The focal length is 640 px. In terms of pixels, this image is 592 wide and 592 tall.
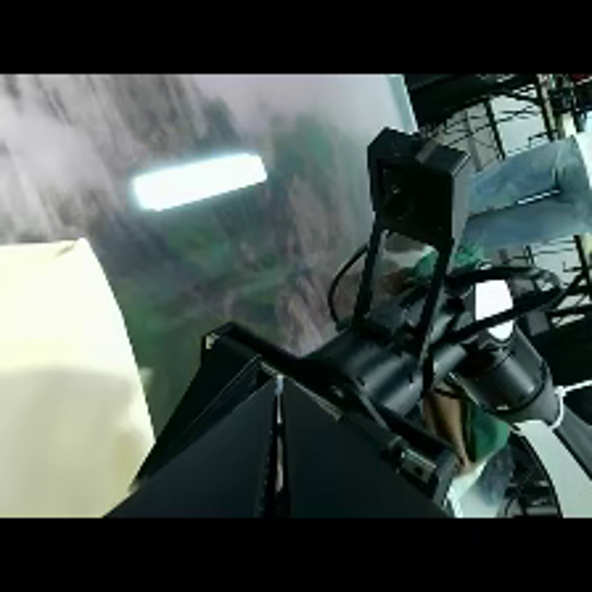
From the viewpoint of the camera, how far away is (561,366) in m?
1.678

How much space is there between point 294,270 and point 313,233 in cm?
7.7

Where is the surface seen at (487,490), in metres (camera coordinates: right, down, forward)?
(0.383, 0.334, 1.148)

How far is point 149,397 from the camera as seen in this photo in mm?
561

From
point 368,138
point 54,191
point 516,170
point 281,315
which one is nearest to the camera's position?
point 54,191

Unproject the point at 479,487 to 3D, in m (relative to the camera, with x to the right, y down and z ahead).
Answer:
(0.359, 0.321, 1.120)

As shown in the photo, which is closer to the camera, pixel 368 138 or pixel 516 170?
pixel 368 138

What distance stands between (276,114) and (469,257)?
373mm

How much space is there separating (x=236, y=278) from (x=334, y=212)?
25.4 centimetres

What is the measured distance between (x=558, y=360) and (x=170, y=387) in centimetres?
139.7

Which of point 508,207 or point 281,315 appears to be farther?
point 508,207

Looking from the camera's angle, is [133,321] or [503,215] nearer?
[133,321]

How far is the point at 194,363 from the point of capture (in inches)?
24.19

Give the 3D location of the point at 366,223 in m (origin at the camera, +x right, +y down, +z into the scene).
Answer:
(0.136, -0.125, 0.958)

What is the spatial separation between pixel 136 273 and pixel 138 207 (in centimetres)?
6.4

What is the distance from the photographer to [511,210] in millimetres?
2326

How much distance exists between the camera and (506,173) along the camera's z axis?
2349 mm

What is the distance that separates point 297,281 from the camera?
782mm

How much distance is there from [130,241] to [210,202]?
129 mm

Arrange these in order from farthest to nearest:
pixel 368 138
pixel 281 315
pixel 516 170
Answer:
1. pixel 516 170
2. pixel 368 138
3. pixel 281 315

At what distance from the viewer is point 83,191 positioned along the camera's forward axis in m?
0.540

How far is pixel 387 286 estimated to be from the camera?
937 mm

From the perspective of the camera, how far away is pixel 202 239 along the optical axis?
2.149 ft
